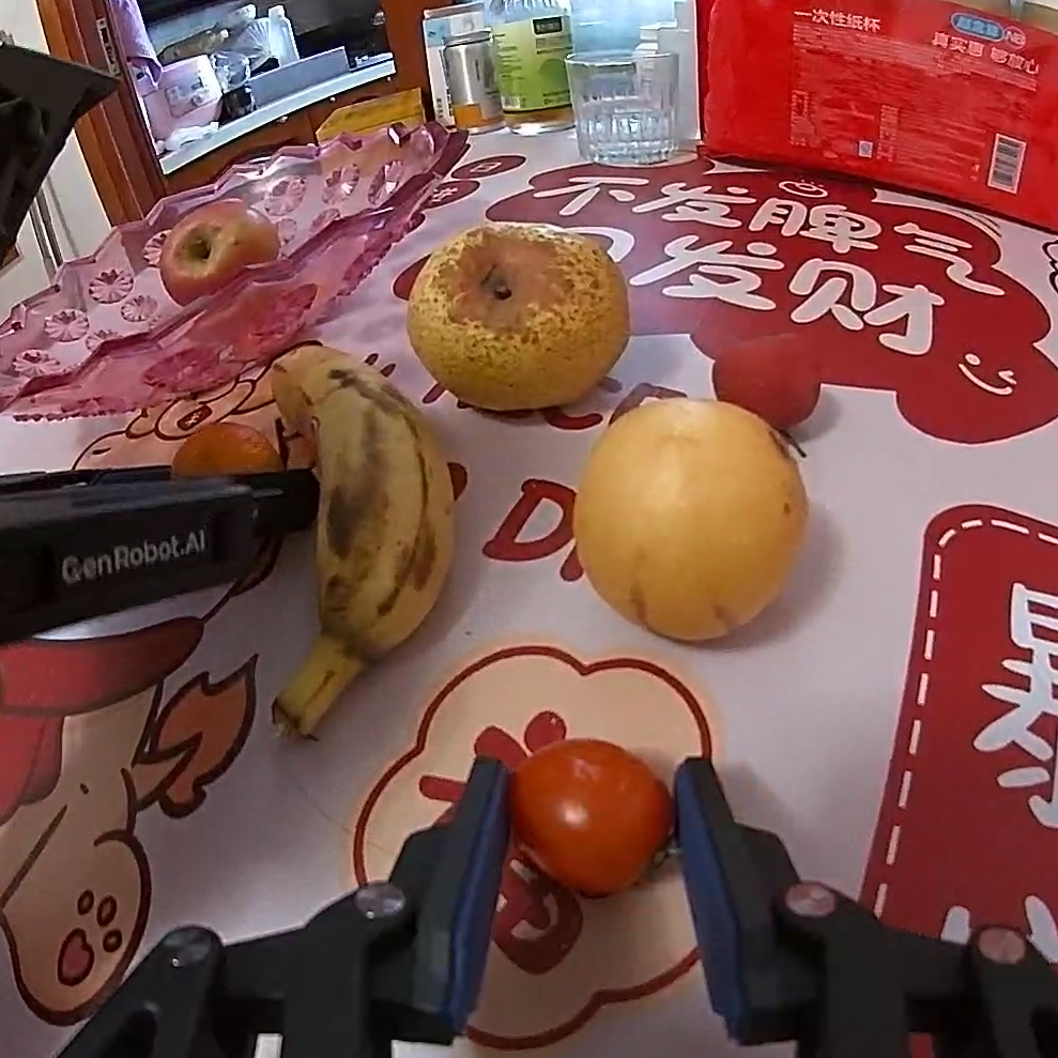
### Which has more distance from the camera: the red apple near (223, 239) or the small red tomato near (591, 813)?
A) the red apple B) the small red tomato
A

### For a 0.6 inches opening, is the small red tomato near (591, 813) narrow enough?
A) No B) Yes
A

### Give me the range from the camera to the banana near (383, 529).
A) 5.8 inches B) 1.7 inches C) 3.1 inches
A

